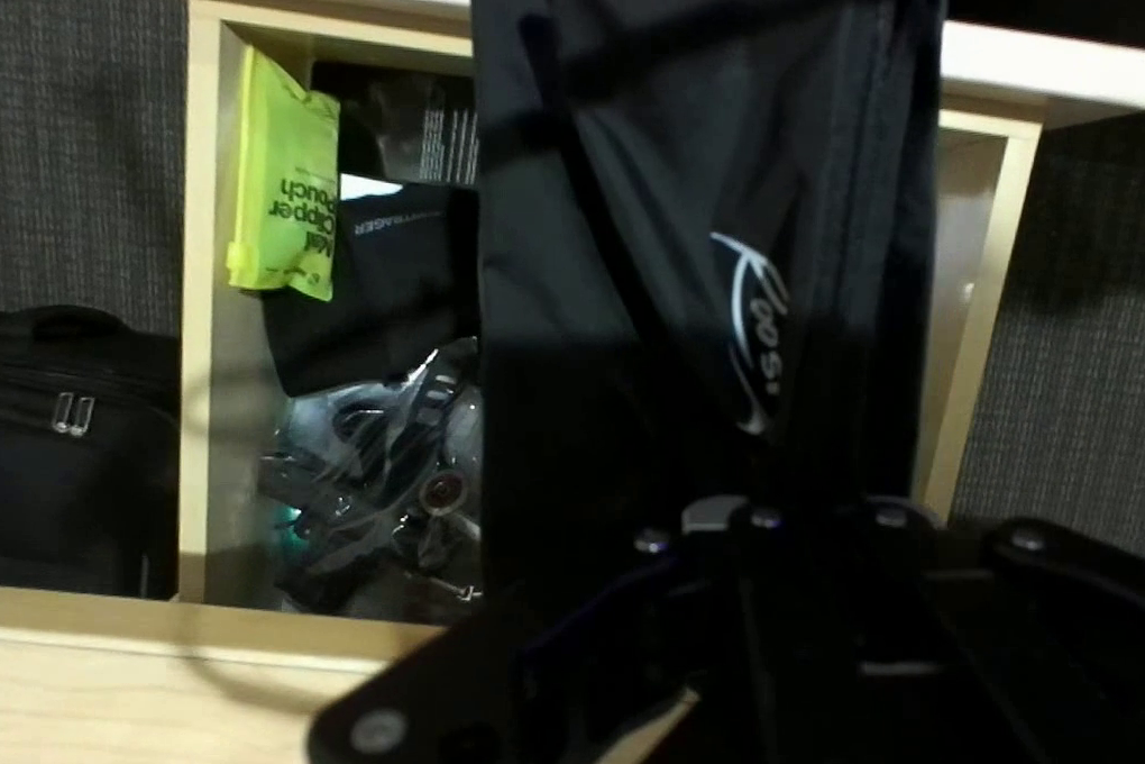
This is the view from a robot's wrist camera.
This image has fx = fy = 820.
(1) What's the biggest dimension of the yellow-green pouch near 290,185? Measure in millimetres. Reply in plain English.
Solution: I'd say 93 mm.
(2) Give me the range from the camera to the yellow-green pouch near 290,185. Measure in millimetres. Reply in plain English.
Solution: It's about 357 mm away.
(3) What depth would a depth sensor at the camera report for the drawer near 194,448? Measure in millimetres. Reply in plain English.
Solution: 349 mm or so.
